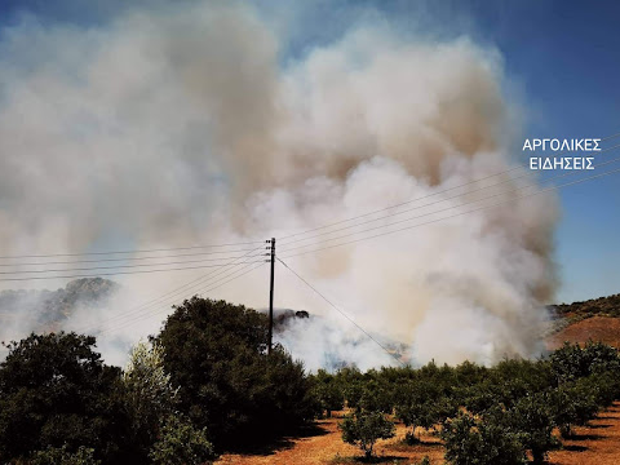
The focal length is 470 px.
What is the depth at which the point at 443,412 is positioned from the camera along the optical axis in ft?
83.4

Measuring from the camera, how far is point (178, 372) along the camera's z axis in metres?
26.2

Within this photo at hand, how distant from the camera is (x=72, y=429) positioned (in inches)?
675

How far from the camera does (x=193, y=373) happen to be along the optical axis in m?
26.3

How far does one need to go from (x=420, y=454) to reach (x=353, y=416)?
367 cm

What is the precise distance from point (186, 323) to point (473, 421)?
64.2 ft

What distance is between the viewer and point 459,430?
1532cm

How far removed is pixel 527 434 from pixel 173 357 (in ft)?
59.8

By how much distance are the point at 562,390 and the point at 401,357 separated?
49.5 m

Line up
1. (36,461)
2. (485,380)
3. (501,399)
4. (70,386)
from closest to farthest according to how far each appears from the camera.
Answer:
(36,461) → (70,386) → (501,399) → (485,380)

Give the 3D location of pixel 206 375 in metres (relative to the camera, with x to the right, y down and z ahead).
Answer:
(-5.84, 8.03, 26.50)

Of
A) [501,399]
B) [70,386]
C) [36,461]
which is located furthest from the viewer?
[501,399]

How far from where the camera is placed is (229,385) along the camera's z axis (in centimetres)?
2631

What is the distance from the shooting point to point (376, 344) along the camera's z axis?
76.5 metres

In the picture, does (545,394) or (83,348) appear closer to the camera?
(83,348)

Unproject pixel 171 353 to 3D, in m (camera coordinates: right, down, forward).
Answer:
(-7.86, 6.86, 26.70)

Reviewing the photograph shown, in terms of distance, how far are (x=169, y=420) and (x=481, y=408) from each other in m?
18.8

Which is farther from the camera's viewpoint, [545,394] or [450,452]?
[545,394]

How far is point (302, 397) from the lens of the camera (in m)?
32.2

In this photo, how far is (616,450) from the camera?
2086cm

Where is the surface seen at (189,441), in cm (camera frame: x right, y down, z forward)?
(-436, 754, 1703)

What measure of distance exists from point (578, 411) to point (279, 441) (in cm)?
1649

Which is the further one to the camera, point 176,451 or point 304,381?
point 304,381
